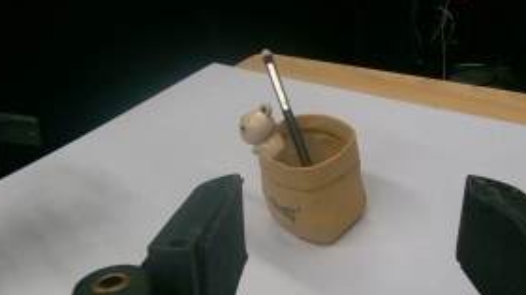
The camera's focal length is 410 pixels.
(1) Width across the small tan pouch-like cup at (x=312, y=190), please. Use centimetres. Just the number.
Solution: 7.4
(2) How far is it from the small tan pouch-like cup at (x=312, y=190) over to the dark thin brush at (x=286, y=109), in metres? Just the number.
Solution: 0.077
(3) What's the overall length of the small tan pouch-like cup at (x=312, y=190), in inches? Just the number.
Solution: 4.1
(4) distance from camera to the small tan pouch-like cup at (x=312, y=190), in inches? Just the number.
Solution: 11.2
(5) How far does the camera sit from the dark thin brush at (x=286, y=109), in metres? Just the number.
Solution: 0.323
